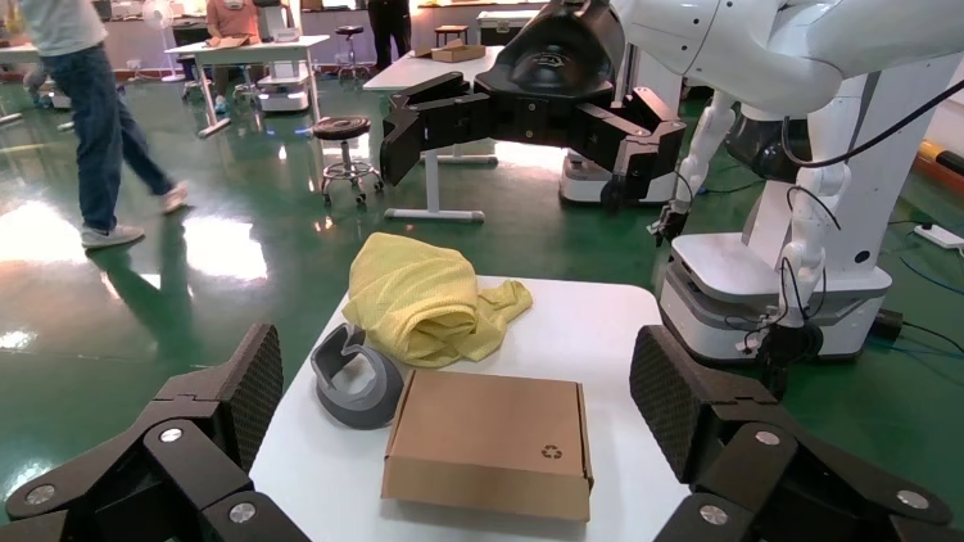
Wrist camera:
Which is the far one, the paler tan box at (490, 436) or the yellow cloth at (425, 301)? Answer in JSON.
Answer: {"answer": "yellow cloth"}
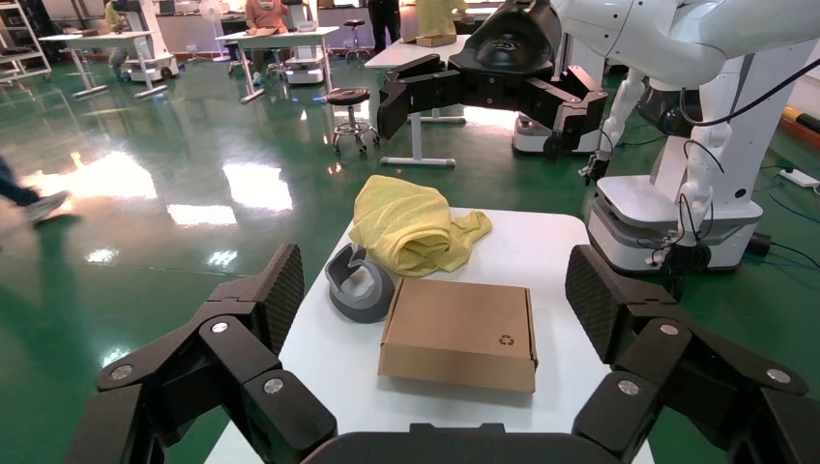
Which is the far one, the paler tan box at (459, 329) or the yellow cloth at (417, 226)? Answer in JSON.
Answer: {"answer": "yellow cloth"}
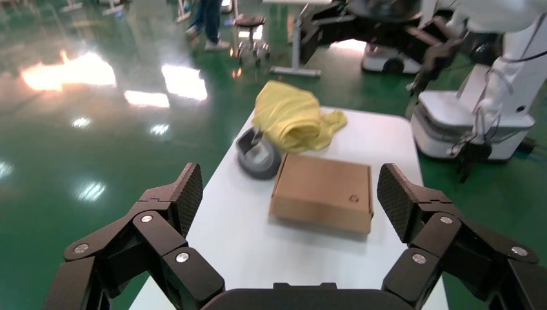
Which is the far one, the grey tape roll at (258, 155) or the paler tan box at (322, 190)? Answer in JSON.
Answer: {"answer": "grey tape roll"}
